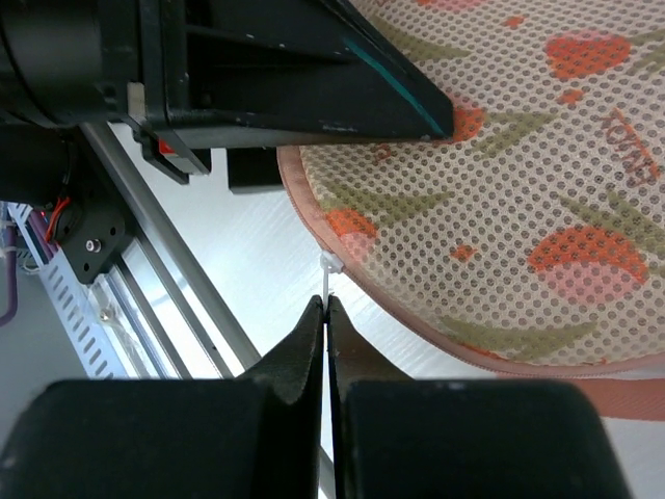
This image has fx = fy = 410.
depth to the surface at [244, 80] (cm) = 11.4
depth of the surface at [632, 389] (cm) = 16.7
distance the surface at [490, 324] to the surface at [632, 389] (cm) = 9.5
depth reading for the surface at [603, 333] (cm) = 11.6
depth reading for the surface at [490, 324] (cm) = 12.2
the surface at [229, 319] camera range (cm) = 26.3
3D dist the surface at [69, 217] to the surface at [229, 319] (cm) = 17.2
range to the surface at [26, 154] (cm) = 28.9
